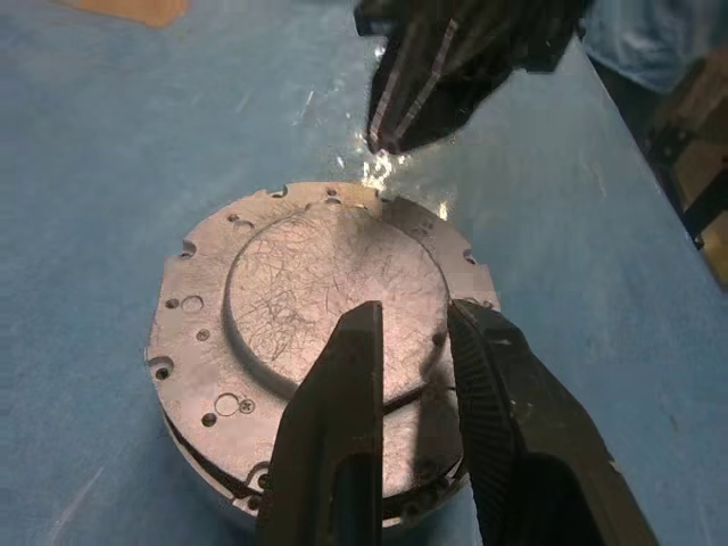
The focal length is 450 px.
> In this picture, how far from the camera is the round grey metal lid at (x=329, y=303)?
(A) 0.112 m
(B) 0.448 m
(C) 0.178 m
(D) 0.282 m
(A)
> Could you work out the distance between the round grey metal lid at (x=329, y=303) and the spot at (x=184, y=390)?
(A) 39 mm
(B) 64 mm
(A)
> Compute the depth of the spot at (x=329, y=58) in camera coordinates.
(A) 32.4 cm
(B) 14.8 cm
(A)
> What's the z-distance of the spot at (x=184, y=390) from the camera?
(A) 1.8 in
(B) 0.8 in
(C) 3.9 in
(C)
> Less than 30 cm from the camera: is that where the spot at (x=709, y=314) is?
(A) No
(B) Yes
(B)
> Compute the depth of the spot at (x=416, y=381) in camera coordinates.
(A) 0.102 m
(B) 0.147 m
(A)
